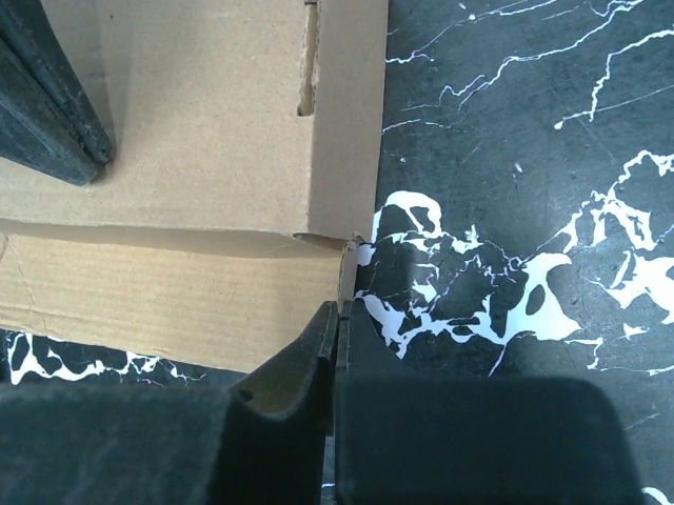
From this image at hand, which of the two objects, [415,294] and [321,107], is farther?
[415,294]

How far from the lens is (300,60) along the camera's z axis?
0.118 meters

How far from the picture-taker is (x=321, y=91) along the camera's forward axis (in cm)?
12.0

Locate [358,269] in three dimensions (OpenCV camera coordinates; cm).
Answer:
(0.8, 0.6, 16.4)

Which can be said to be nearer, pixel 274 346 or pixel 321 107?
pixel 321 107

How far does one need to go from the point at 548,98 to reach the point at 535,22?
0.084 feet

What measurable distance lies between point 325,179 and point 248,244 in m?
0.036

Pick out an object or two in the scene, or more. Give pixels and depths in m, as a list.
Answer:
- panel (192, 159): 0.128 m

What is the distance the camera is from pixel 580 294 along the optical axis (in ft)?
0.449

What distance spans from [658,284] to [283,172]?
114mm

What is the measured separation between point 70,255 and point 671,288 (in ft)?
0.728

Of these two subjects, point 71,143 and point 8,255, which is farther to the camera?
point 8,255

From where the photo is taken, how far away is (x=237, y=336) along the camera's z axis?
0.175 meters

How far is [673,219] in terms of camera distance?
128 mm

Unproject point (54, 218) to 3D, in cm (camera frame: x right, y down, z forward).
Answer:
(-8.9, -1.1, 14.8)

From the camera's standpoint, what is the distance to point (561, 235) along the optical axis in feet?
0.458

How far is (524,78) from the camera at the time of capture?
0.476ft

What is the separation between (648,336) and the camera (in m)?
0.130
